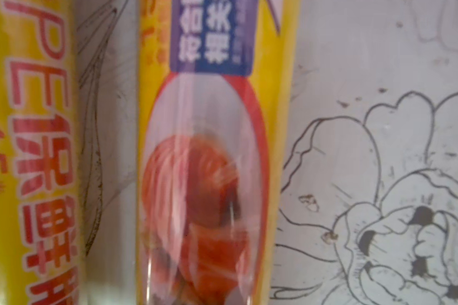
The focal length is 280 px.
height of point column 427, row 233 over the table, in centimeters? 0.0 cm.
